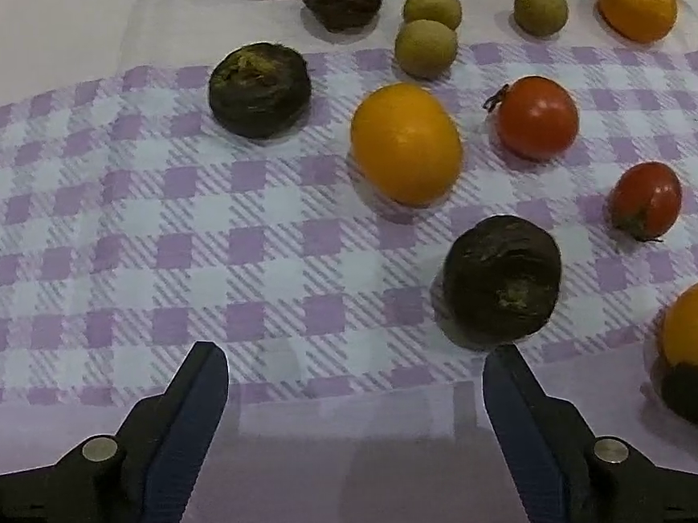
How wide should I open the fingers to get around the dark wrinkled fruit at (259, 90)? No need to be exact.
4 centimetres
